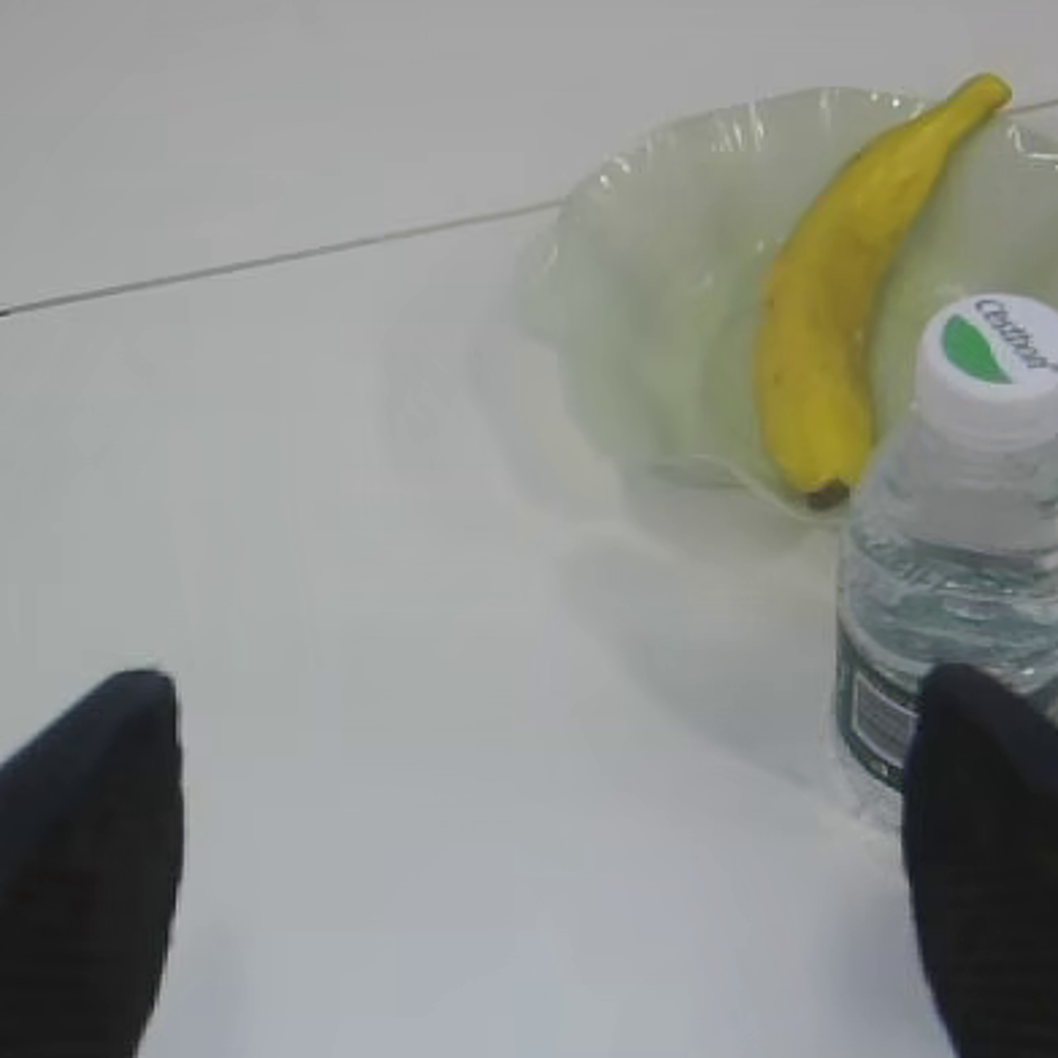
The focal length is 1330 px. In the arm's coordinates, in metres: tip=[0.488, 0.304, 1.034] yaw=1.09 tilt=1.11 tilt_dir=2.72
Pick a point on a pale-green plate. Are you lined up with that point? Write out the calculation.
Pale-green plate: at (637, 334)
Spot straight below the gripper: below the picture
Offset right in the picture ~ 0.014 m
Offset up in the picture ~ 0.321 m
Picture right, in the arm's axes = (cos(yaw), sin(yaw)) = (cos(1.09), sin(1.09)) = (0.462, 0.887)
Picture up, in the arm's axes = (-sin(yaw), cos(yaw)) = (-0.887, 0.462)
Move = offset right * picture right + offset up * picture up = 0.014 * (0.462, 0.887) + 0.321 * (-0.887, 0.462) = (-0.278, 0.161) m
Target = tip + move = (0.488, 0.304) + (-0.278, 0.161) = (0.210, 0.465) m
Length of the move = sqrt((-0.278)**2 + 0.161**2) = 0.321 m
Lined up (within 0.02 m)? 0.321 >= 0.02, so no
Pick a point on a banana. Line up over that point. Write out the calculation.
Banana: at (834, 296)
Spot straight below the gripper: below the picture
Offset right in the picture ~ 0.086 m
Offset up in the picture ~ 0.302 m
Picture right, in the arm's axes = (cos(yaw), sin(yaw)) = (cos(1.09), sin(1.09)) = (0.462, 0.887)
Picture up, in the arm's axes = (-sin(yaw), cos(yaw)) = (-0.887, 0.462)
Move = offset right * picture right + offset up * picture up = 0.086 * (0.462, 0.887) + 0.302 * (-0.887, 0.462) = (-0.228, 0.216) m
Target = tip + move = (0.488, 0.304) + (-0.228, 0.216) = (0.260, 0.520) m
Length of the move = sqrt((-0.228)**2 + 0.216**2) = 0.314 m
Lined up before moving (within 0.02 m)? 0.314 >= 0.02, so no
